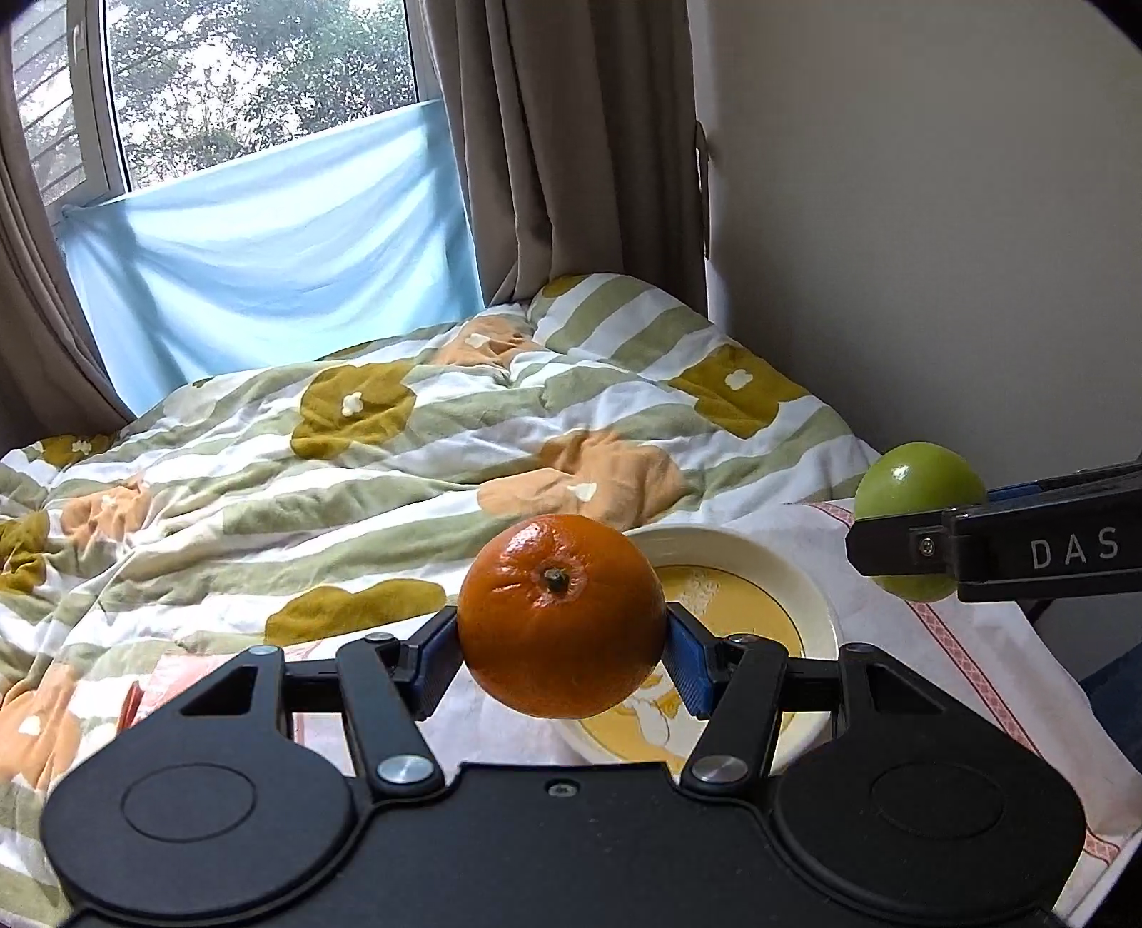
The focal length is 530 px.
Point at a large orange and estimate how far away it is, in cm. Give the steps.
Location: (561, 610)
Edge pixels: (457, 616), (665, 616)
Span in the image = 665 − 457 = 208 px
True span ≈ 5.2 cm
Depth = focal length × true span / span in the image = 530 × 5.2 / 208 = 13.2 cm
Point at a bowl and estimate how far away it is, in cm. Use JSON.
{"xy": [727, 578], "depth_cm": 37.5}
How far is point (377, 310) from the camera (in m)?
1.356
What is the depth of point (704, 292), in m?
1.368
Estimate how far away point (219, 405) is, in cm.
99.4
